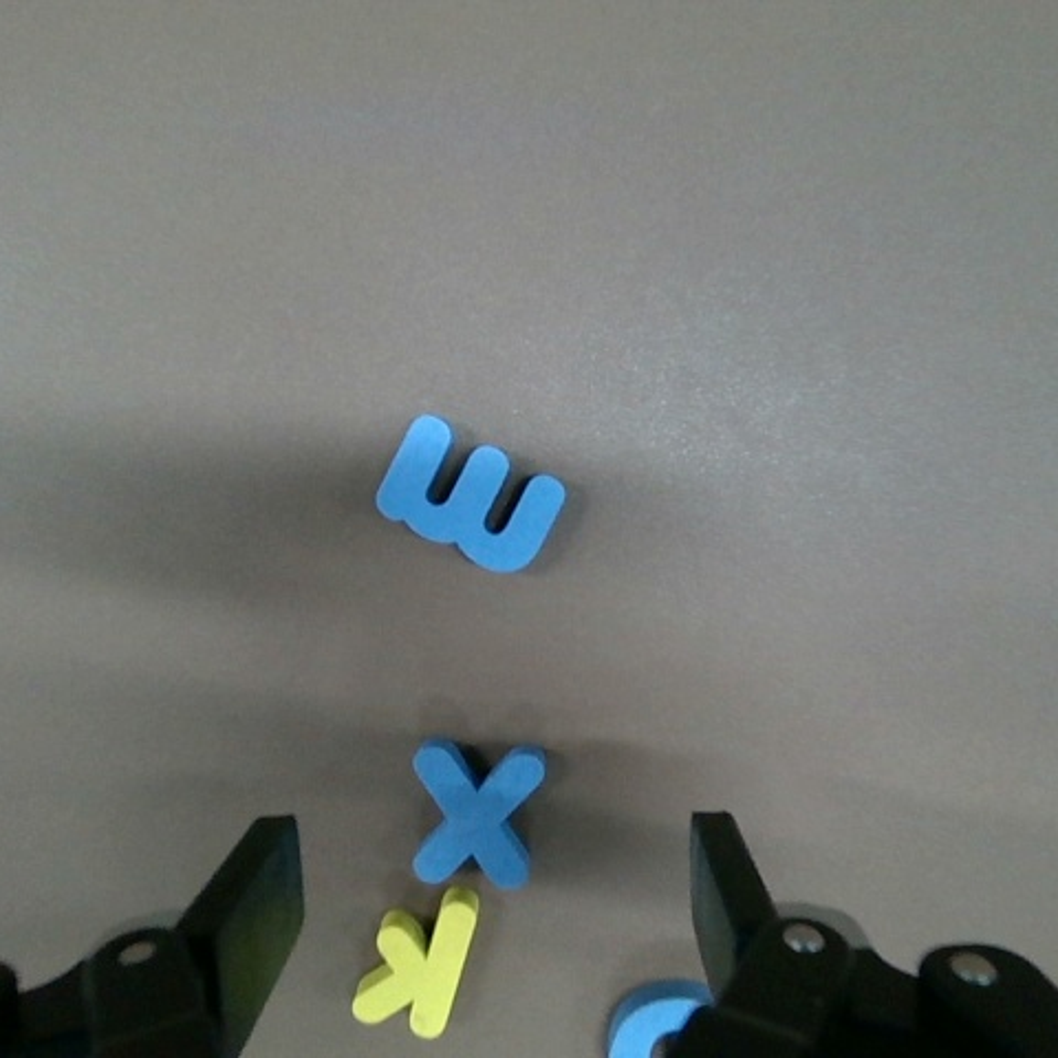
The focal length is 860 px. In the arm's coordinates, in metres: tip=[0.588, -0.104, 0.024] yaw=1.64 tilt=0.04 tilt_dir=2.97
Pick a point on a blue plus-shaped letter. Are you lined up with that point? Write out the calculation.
Blue plus-shaped letter: at (474, 832)
Where the gripper would land: (500, 792)
Gap right in the image ≈ -0.007 m
Gap up in the image ≈ -0.010 m
Image right, in the arm's axes = (cos(yaw), sin(yaw)) = (cos(1.64), sin(1.64)) = (-0.069, 0.998)
Image up, in the arm's axes = (-sin(yaw), cos(yaw)) = (-0.998, -0.069)
Move = gap right × image right + gap up × image up = -0.007 × (-0.069, 0.998) + (-0.010) × (-0.998, -0.069) = (0.010, -0.006) m
New position = tip + move = (0.588, -0.104) + (0.010, -0.006) = (0.598, -0.110) m
Distance to move = √(0.010² + (-0.006)²) = 0.012 m
Lined up (within 0.02 m)? 0.012 < 0.02, so yes
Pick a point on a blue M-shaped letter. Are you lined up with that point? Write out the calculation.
Blue M-shaped letter: at (455, 519)
Where the gripper would land: (500, 792)
Gap right in the image ≈ -0.009 m
Gap up in the image ≈ 0.061 m
Image right, in the arm's axes = (cos(yaw), sin(yaw)) = (cos(1.64), sin(1.64)) = (-0.069, 0.998)
Image up, in the arm's axes = (-sin(yaw), cos(yaw)) = (-0.998, -0.069)
Move = gap right × image right + gap up × image up = -0.009 × (-0.069, 0.998) + 0.061 × (-0.998, -0.069) = (-0.060, -0.013) m
New position = tip + move = (0.588, -0.104) + (-0.060, -0.013) = (0.528, -0.117) m
Distance to move = √((-0.060)² + (-0.013)²) = 0.061 m
Lined up (within 0.02 m)? 0.061 ≥ 0.02, so no
